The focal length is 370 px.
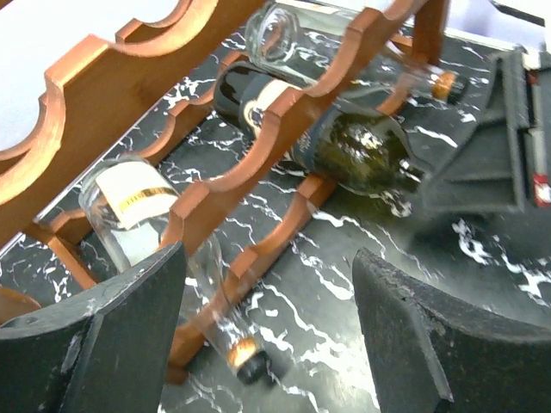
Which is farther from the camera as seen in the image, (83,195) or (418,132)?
(418,132)

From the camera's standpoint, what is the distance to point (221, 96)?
39.2 centimetres

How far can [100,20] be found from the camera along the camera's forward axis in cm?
45.5

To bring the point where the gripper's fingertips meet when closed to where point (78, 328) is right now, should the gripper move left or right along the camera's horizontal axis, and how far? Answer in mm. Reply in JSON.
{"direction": "left", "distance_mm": 34}

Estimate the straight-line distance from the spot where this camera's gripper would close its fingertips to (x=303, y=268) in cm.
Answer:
21.5

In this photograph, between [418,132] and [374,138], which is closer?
[374,138]

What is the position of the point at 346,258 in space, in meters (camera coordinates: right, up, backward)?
(0.067, -0.049, -0.353)

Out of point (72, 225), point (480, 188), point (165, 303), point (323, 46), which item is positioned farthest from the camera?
point (323, 46)

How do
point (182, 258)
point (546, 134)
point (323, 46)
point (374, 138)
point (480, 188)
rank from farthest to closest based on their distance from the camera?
1. point (323, 46)
2. point (374, 138)
3. point (480, 188)
4. point (546, 134)
5. point (182, 258)

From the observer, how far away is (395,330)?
97 mm

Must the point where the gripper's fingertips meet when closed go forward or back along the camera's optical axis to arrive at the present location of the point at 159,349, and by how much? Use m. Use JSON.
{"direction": "back", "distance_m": 0.032}

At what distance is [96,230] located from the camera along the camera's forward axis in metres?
0.360

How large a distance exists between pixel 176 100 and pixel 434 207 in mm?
384

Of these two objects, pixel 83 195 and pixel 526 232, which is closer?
pixel 526 232

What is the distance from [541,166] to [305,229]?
20.7cm

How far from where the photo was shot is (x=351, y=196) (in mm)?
384

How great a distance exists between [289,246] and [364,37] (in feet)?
0.650

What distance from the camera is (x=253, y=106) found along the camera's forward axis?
1.171 ft

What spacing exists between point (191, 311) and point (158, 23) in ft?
0.930

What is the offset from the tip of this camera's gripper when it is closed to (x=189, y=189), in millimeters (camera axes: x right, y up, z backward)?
(-52, 30, -91)

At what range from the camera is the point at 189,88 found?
525 millimetres

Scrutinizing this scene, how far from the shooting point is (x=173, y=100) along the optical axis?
0.522 meters

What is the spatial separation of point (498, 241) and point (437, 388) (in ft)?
1.001

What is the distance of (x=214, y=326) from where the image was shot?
11.39 inches

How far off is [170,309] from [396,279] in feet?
0.251

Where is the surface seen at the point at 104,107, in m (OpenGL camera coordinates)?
(-0.072, 0.041, -0.155)

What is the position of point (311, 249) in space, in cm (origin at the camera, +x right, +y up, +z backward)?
(3.5, -4.2, -36.6)
